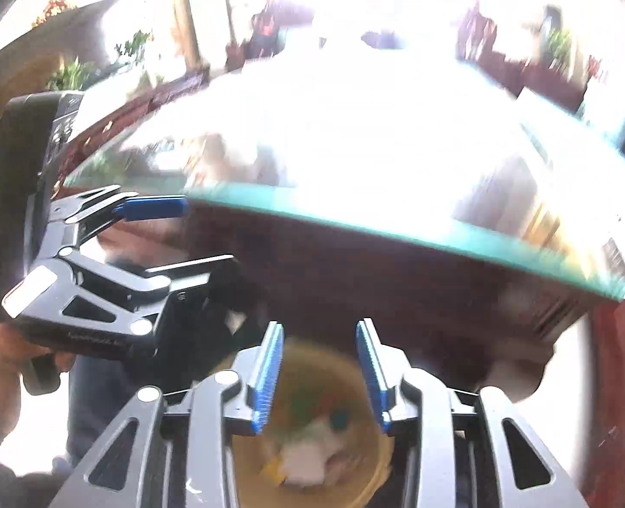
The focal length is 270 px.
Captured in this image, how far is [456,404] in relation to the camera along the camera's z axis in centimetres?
6.3

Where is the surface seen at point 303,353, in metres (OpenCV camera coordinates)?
(-0.014, 0.150, 0.381)

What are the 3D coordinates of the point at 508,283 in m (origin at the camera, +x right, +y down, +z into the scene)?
(0.165, 0.024, 0.177)

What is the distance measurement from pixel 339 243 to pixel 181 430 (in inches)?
7.66

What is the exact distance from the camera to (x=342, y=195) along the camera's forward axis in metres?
0.219

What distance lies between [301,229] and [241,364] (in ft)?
0.532

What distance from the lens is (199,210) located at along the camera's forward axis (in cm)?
26.8

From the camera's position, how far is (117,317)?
8.9 centimetres

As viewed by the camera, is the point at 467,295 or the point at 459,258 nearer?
the point at 459,258

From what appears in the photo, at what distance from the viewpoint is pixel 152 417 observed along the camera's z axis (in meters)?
0.053

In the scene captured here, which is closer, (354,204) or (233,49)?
(354,204)

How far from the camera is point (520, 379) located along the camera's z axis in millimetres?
250

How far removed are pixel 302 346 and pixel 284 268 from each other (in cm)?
14.6

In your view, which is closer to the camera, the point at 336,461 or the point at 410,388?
the point at 410,388

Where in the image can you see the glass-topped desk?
[405, 226]

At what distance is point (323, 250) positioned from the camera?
25.8 centimetres

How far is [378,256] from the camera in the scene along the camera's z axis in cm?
23.2

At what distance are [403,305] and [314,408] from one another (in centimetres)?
37.0
